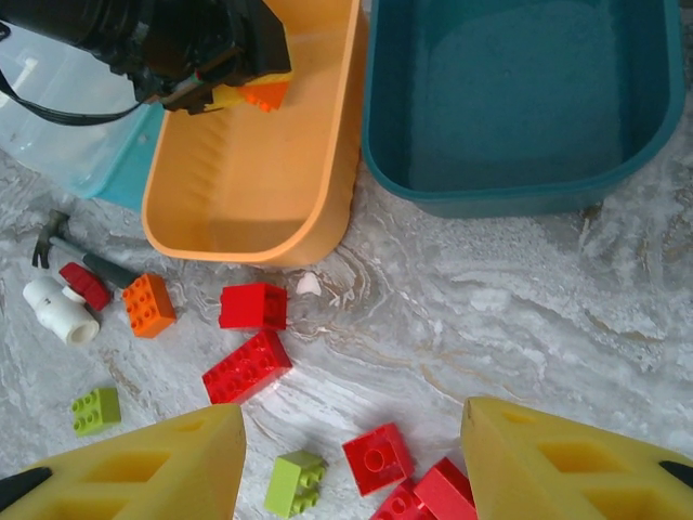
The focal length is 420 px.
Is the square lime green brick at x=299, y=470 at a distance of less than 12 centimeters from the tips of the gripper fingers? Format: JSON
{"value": false}
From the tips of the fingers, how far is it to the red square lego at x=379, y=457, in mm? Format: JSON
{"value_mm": 181}
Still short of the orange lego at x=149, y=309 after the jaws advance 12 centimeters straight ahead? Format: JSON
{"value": true}
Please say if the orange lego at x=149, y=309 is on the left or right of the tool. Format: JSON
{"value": "left"}
